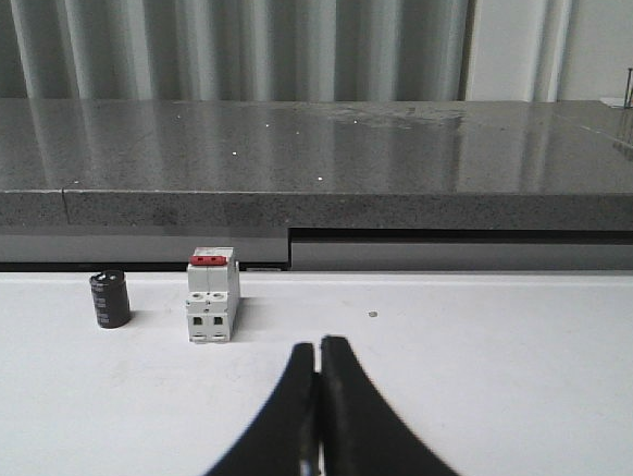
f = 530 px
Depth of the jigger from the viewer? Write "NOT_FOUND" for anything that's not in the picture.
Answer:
NOT_FOUND
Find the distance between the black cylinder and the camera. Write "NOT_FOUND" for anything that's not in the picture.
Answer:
0.480 meters or so.
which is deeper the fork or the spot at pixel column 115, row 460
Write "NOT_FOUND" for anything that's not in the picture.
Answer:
NOT_FOUND
